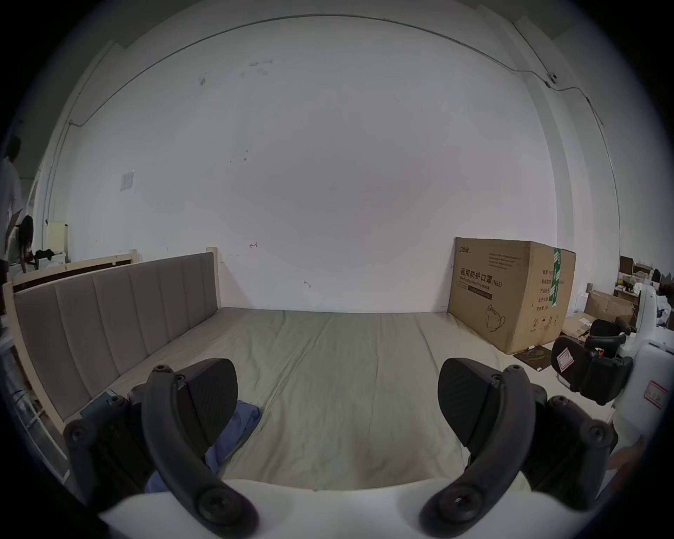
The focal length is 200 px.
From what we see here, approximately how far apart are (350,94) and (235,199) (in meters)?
0.996

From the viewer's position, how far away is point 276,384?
1.688 ft

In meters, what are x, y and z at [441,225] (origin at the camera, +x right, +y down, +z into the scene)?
(0.644, -0.280, 1.113)

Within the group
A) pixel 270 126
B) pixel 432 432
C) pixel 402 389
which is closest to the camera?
pixel 432 432

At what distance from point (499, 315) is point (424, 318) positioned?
17.33 inches

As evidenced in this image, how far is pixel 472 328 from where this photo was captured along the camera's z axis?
2.969 ft

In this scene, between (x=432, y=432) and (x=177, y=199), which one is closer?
(x=432, y=432)

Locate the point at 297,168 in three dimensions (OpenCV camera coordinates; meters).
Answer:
(-0.230, -0.590, 1.050)

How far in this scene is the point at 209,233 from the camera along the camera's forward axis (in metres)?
1.083

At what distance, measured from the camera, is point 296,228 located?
110.6 cm

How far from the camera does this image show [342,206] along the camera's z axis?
1.092 meters

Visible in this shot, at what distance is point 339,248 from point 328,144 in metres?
0.633

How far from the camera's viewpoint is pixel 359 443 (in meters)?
0.325

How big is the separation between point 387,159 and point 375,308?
90.1 centimetres

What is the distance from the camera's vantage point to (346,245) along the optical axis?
3.695ft

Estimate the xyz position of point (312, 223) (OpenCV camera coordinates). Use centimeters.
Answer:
(-14.3, -26.9, 110.3)

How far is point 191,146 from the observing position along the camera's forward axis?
3.171ft

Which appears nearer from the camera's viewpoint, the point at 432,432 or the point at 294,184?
the point at 432,432

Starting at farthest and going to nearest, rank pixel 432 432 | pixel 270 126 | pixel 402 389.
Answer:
pixel 270 126, pixel 402 389, pixel 432 432

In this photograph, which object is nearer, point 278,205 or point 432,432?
point 432,432

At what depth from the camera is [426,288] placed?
46.33 inches

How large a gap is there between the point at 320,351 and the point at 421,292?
768 mm

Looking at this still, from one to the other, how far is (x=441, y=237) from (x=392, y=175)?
482 mm
